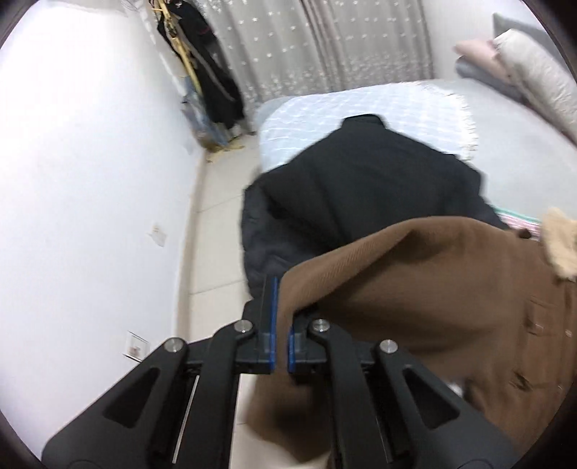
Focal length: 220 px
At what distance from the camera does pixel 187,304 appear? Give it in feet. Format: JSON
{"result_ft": 3.3}
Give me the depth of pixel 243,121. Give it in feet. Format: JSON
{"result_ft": 6.1}
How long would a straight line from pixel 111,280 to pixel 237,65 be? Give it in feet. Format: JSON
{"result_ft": 5.7}
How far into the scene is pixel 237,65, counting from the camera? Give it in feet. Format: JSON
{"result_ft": 4.7}
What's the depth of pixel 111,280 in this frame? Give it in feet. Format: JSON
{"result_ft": 2.1}
